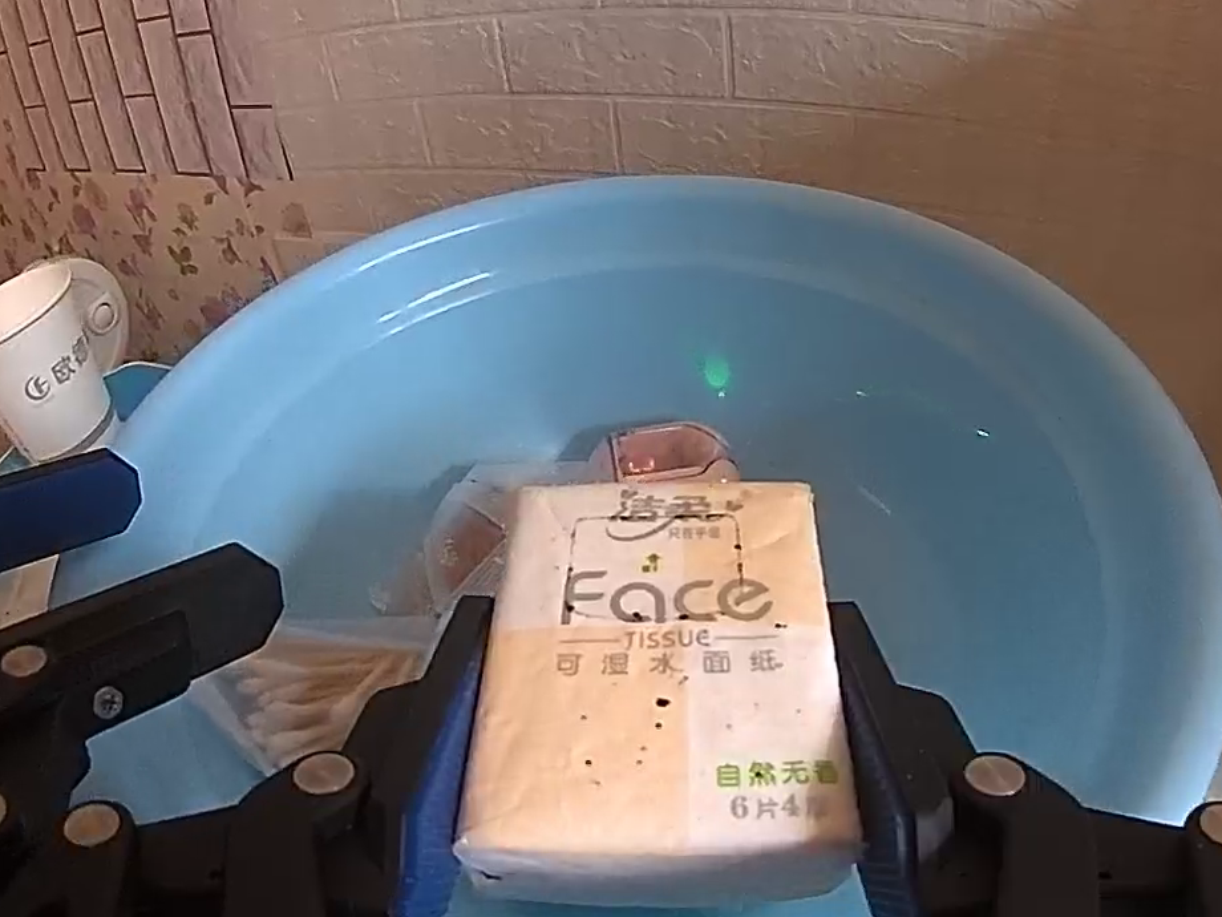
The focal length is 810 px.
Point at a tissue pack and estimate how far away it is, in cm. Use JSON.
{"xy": [656, 679], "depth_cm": 9.8}
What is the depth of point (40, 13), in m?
0.76
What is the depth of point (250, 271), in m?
0.94
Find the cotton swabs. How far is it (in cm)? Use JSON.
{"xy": [311, 693], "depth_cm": 16.6}
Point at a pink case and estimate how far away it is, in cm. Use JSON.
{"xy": [663, 453], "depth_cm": 25.6}
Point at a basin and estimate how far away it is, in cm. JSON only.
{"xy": [1055, 427], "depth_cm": 18.4}
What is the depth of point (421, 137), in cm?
72.1
